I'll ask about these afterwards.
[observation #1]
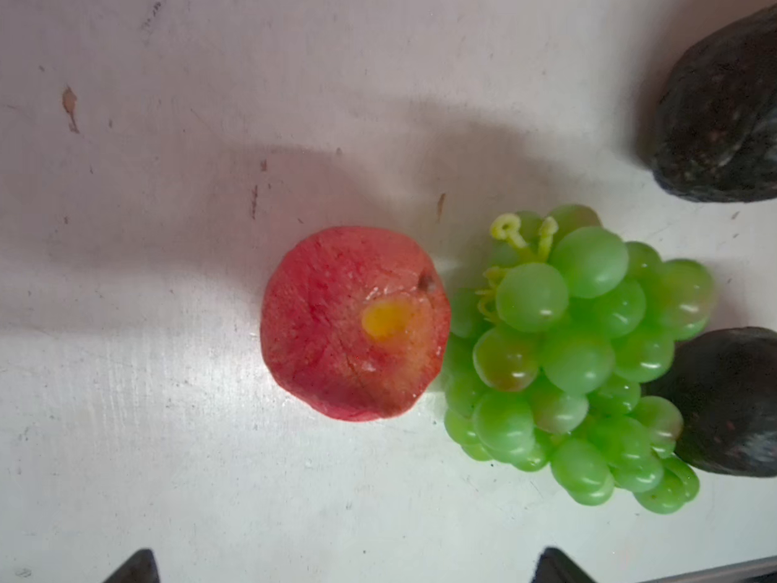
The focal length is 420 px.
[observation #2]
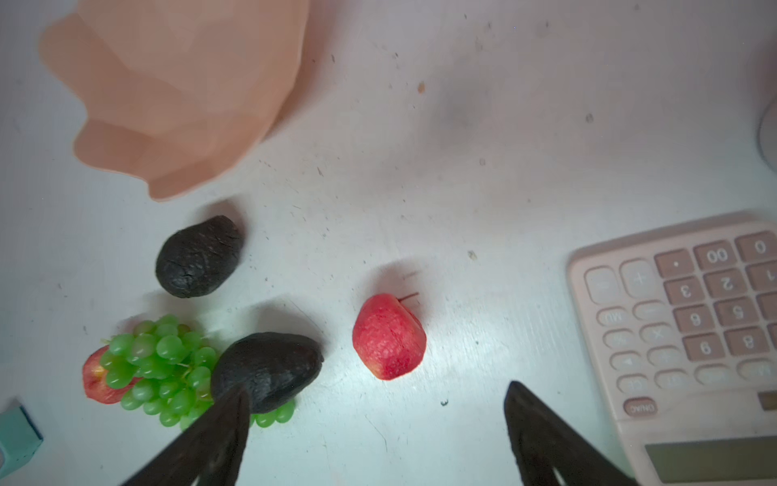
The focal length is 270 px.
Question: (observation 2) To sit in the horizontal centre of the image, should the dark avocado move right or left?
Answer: right

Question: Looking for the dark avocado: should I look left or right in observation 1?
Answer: right

